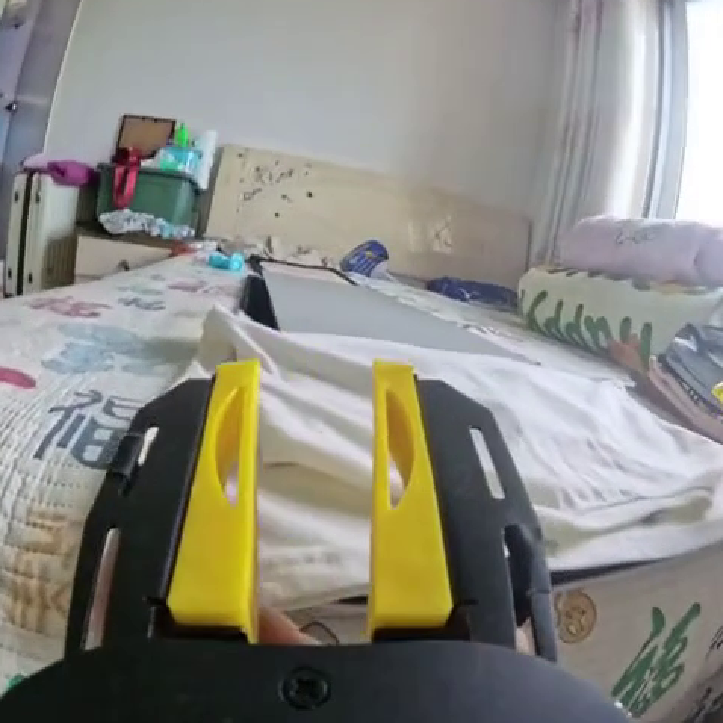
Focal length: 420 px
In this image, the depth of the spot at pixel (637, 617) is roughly 0.49 metres.
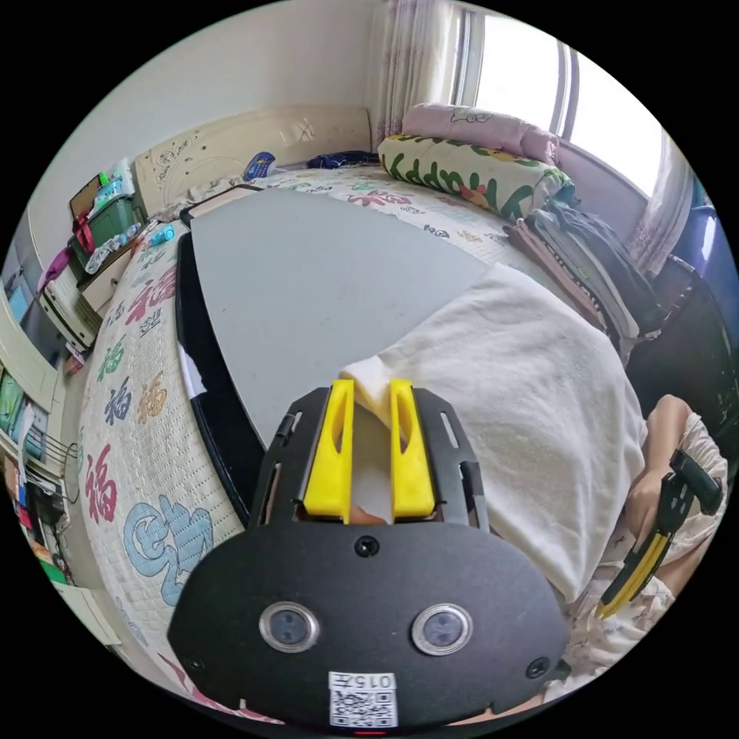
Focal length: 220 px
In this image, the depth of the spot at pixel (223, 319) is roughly 0.48 metres.
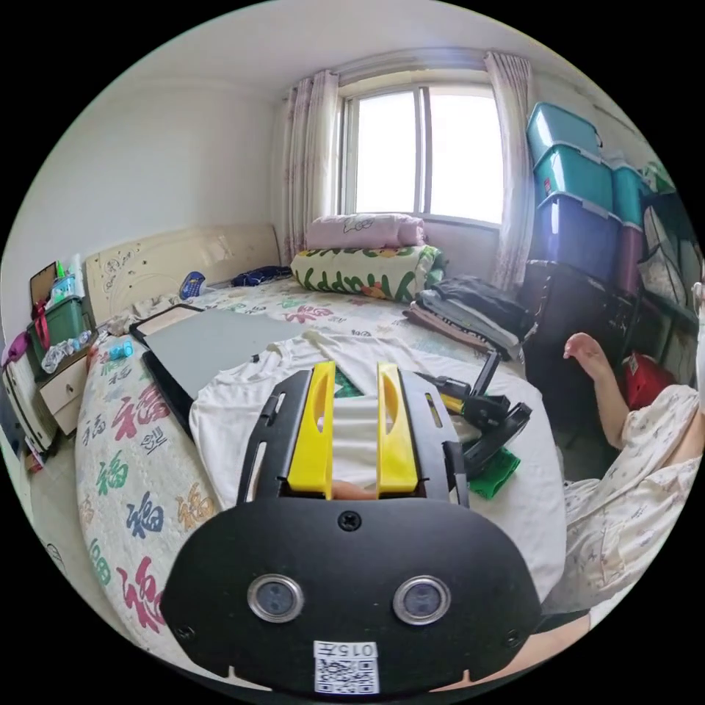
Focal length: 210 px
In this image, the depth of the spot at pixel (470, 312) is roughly 1.29 metres.
